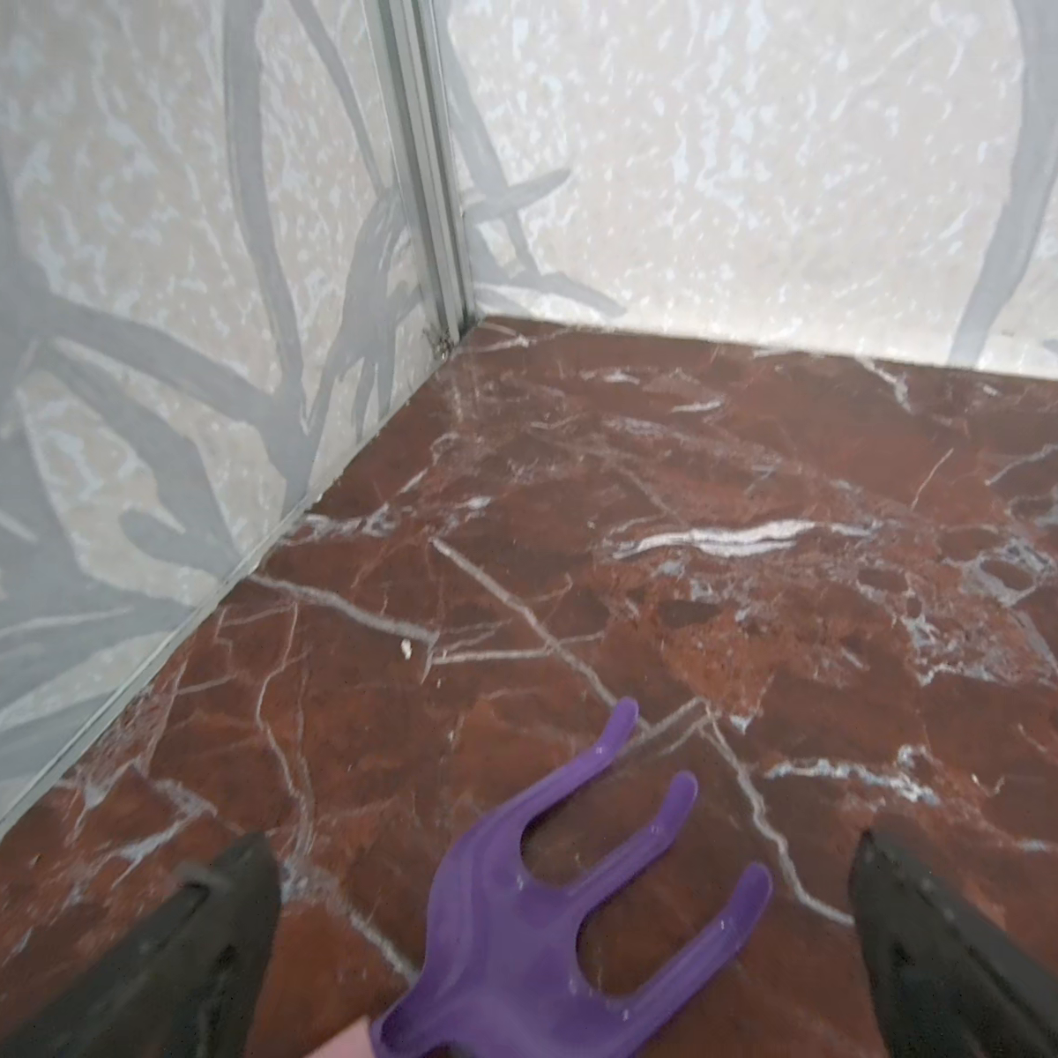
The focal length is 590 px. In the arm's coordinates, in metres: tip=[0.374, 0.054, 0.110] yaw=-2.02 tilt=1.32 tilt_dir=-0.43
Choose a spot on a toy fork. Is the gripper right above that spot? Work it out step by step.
Toy fork: at (498, 997)
Going straight down, the gripper lands at: (579, 1023)
Gap right in the picture: about -0.022 m
Gap up in the picture: about 0.006 m
Picture right, in the arm's axes = (cos(yaw), sin(yaw)) = (cos(-2.02), sin(-2.02)) = (-0.434, -0.901)
Picture up, in the arm's axes = (-sin(yaw), cos(yaw)) = (0.901, -0.434)
Move = gap right * picture right + gap up * picture up = -0.022 * (-0.434, -0.901) + 0.006 * (0.901, -0.434) = (0.015, 0.017) m
New position = tip + move = (0.374, 0.054) + (0.015, 0.017) = (0.389, 0.071) m
Length of the move = sqrt(0.015^2 + 0.017^2) = 0.023 m
Lined up (within 0.02 m)? 0.023 >= 0.02, so no
